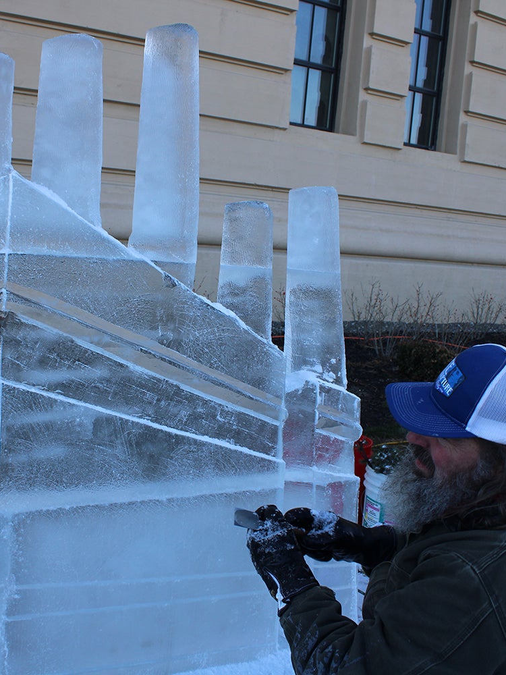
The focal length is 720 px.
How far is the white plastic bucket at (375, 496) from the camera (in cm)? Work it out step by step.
Endpoints: (370, 467), (367, 527)
Physical size ≈ 25.9 cm
Size in pixels = √((370 - 367)² + (527 - 467)²) = 60 px
Distance from the camera = focal length × physical size / size in pixels = 720 × 25.9 / 60 = 310.8 cm
